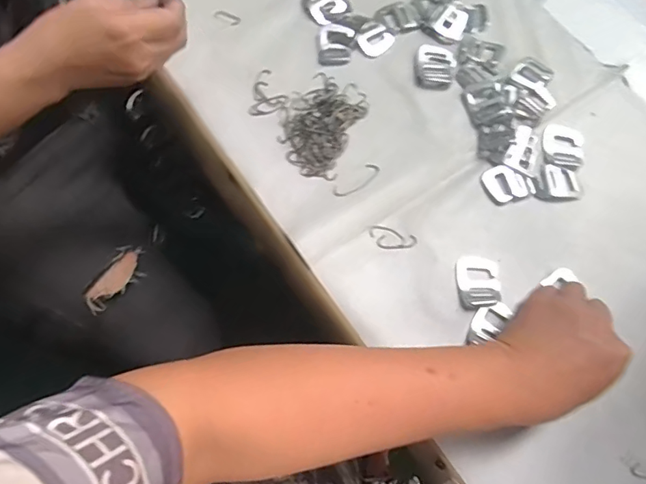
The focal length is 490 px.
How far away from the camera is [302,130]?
1.553 feet

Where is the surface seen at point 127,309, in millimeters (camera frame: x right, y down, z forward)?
(-231, 80, 585)

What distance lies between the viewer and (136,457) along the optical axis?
224 millimetres

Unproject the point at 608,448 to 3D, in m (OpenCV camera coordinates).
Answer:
(0.223, 0.161, 0.373)

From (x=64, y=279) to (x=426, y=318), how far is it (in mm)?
428

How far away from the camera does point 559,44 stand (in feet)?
1.67

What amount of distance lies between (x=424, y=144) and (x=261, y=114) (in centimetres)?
16.2

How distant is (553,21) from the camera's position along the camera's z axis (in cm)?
52.2

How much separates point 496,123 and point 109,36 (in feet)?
1.12

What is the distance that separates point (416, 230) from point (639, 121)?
0.25 metres

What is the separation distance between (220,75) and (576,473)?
47.3 cm

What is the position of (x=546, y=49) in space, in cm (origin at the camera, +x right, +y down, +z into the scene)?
(23.2, -20.0, 50.4)

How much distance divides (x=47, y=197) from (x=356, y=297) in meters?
0.39

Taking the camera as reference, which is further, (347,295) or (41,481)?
(347,295)

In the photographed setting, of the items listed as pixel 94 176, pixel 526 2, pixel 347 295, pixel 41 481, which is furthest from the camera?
pixel 94 176

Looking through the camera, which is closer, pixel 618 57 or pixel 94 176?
pixel 618 57

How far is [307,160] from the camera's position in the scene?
46.6 centimetres

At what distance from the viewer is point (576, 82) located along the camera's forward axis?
1.601ft

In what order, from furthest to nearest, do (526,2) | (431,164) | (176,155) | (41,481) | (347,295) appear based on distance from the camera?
1. (176,155)
2. (526,2)
3. (431,164)
4. (347,295)
5. (41,481)

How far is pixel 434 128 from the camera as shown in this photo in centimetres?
47.5

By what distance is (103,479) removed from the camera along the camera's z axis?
8.23 inches

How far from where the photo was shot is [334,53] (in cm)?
50.7

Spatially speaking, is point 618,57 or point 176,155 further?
point 176,155
